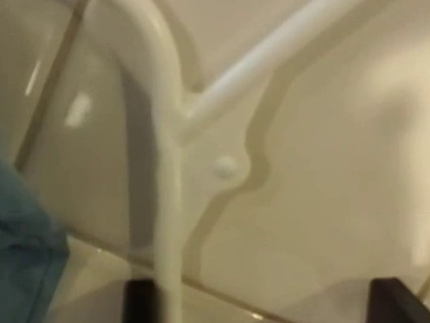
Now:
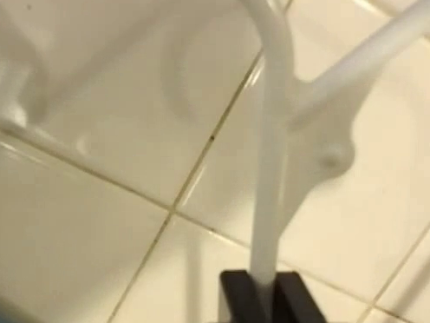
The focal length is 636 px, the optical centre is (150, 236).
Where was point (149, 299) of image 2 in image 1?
out of view
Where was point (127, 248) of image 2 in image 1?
out of view
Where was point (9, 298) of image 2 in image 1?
out of view
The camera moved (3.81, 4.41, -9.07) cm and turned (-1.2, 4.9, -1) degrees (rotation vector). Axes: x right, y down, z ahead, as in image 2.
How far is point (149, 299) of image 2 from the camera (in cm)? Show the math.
Same point in image 1: out of view, so can't triangulate
Estimated depth ≈ 29.5 cm
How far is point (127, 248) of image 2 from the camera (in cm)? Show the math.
Same point in image 1: out of view, so can't triangulate
Estimated depth ≈ 28.4 cm
